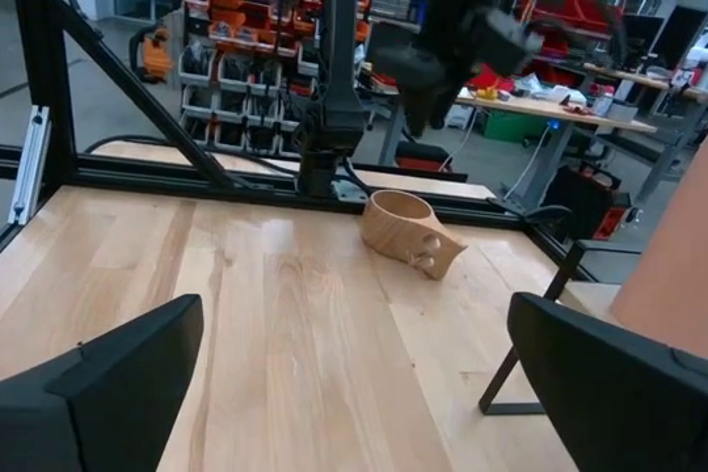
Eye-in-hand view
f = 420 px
1. Measure the width of the wooden mug from the image. Round it.
approx. 9 centimetres
2. What's the distance from my viewpoint to the wooden mug? Round it.
approx. 54 centimetres
3. How long is the wooden mug, measured along its longest visible side? Round it.
approx. 13 centimetres
